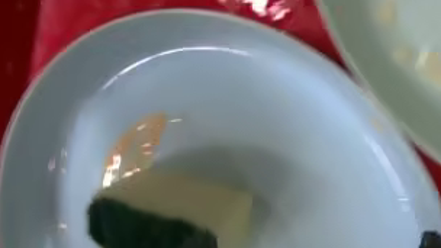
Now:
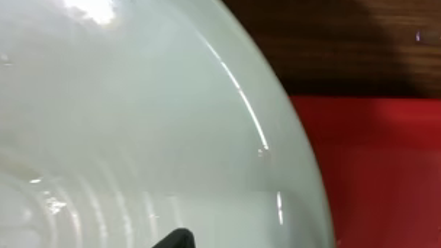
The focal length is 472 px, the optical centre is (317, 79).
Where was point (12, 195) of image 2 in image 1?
out of view
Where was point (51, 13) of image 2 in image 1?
out of view
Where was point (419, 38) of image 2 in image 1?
out of view
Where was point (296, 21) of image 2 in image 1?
out of view
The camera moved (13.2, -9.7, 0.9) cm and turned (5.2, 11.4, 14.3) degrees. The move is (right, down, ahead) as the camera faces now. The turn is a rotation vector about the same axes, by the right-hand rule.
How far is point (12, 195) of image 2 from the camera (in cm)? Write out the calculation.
Match in image 1: out of view, so can't triangulate
Depth by eye ≈ 13.8 cm
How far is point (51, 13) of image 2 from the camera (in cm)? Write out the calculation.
Match in image 1: out of view, so can't triangulate
Depth by eye ≈ 12.3 cm
